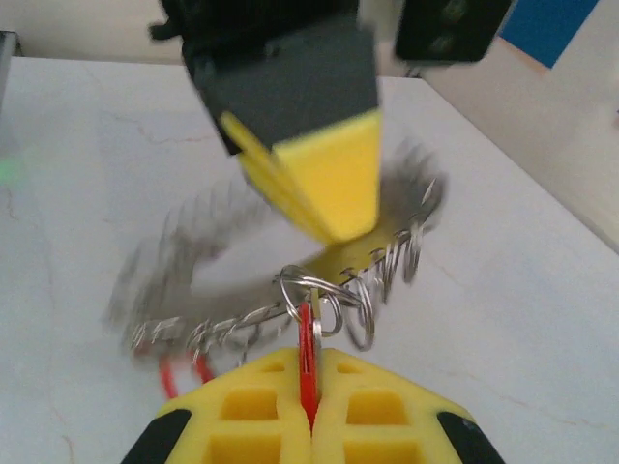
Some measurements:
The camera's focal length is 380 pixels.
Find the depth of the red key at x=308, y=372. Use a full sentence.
Looking through the camera, the red key at x=308, y=372 is about 7.2 centimetres away.
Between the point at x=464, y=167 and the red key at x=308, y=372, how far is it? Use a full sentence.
distance from the red key at x=308, y=372 to the point at x=464, y=167 is roughly 56.4 centimetres
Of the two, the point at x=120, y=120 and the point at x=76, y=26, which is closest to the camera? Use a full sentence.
Of the point at x=120, y=120 and the point at x=76, y=26, the shallower in depth is the point at x=120, y=120.
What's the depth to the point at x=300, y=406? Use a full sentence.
In camera coordinates, the point at x=300, y=406 has a depth of 6.5 centimetres.
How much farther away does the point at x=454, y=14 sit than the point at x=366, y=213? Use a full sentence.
The additional distance from the camera to the point at x=454, y=14, beyond the point at x=366, y=213, is 2.8 centimetres.
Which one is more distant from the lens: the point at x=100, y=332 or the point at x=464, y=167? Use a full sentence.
Of the point at x=100, y=332 and the point at x=464, y=167, the one farther from the camera is the point at x=464, y=167.
